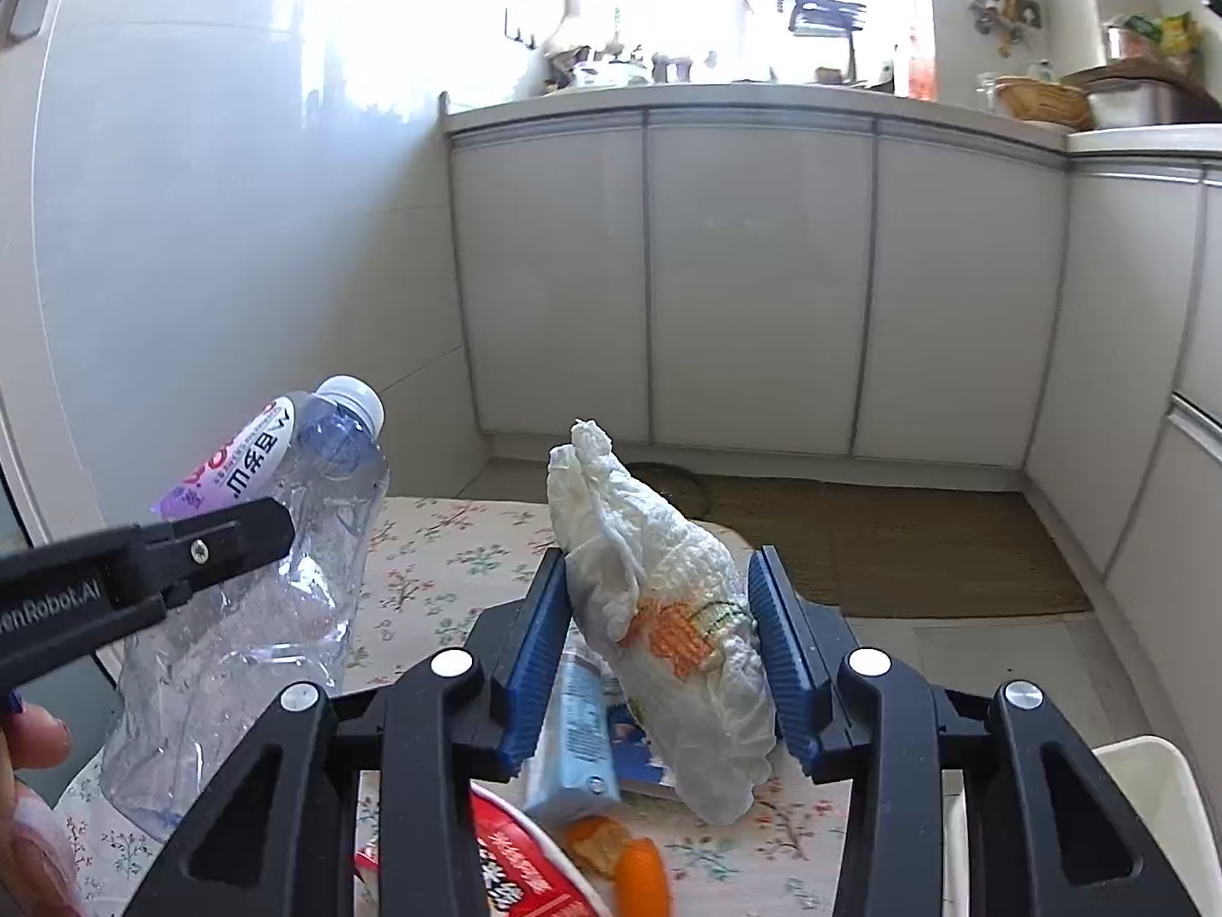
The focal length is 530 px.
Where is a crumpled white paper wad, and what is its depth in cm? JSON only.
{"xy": [672, 621], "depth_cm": 10.1}
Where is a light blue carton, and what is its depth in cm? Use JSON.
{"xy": [577, 742], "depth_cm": 24.8}
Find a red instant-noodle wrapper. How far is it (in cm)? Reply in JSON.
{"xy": [526, 878], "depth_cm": 18.1}
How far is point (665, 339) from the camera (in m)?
0.973
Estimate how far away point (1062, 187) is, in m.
0.687
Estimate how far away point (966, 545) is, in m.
0.849
